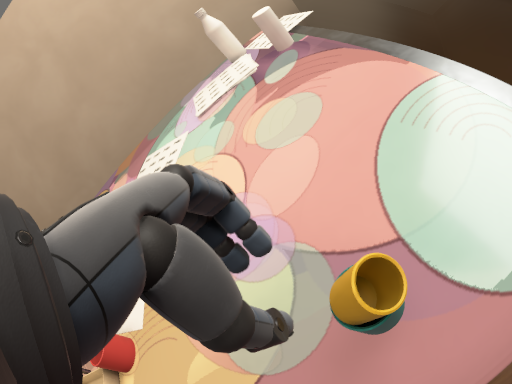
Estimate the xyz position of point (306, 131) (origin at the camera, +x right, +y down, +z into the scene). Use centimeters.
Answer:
(7.8, -9.3, 39.2)

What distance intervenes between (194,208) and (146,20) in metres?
1.363

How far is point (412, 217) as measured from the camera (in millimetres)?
225

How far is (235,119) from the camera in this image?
55.9 centimetres

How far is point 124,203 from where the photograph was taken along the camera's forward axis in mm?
68

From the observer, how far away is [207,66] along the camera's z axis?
50.94 inches

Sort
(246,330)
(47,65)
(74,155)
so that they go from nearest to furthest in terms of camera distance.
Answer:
(246,330)
(47,65)
(74,155)

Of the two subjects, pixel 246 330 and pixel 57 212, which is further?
pixel 57 212

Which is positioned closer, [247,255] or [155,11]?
[247,255]

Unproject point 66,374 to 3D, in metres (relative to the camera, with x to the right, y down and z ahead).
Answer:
(-0.034, 0.033, 0.030)

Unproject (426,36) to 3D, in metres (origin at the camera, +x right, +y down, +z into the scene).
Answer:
(0.478, -0.436, 0.533)

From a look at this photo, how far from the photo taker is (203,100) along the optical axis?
0.747m

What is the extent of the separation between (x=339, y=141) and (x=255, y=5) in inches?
48.86

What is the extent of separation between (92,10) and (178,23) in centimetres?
46.8

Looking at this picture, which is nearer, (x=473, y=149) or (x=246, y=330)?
(x=246, y=330)

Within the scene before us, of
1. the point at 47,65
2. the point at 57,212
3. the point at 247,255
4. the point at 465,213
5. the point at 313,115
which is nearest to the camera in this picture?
the point at 247,255

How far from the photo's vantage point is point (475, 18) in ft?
1.096

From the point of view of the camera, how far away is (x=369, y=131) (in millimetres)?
315

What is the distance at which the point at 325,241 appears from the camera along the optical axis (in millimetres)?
274

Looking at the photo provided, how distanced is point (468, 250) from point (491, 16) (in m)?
0.520

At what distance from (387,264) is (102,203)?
169mm

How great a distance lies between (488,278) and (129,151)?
5.356ft

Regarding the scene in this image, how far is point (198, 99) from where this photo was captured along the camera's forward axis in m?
0.785
